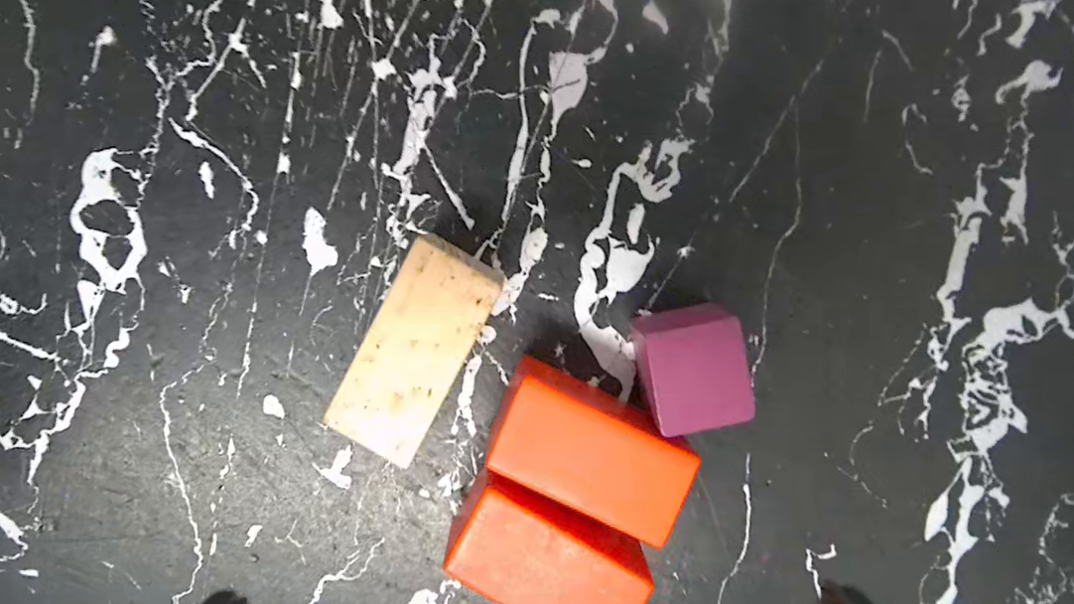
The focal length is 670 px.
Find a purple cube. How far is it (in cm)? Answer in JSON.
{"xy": [693, 368], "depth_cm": 19.9}
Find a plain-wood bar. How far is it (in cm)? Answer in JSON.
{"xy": [414, 349], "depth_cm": 19.8}
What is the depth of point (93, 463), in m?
0.227
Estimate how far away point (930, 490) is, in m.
0.234
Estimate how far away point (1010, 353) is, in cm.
23.2
